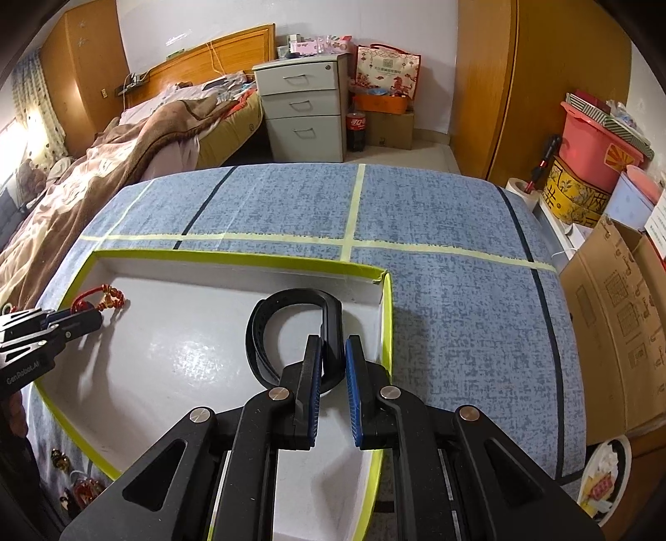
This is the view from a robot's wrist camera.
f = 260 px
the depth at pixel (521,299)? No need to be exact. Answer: 146 mm
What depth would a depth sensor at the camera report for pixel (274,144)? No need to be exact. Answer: 1194 mm
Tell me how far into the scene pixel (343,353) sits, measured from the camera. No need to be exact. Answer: 121 mm
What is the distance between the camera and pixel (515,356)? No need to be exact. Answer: 124 mm
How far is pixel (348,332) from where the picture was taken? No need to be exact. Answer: 146 mm
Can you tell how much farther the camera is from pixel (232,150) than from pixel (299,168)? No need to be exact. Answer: 685 mm
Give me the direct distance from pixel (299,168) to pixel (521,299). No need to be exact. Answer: 244 mm
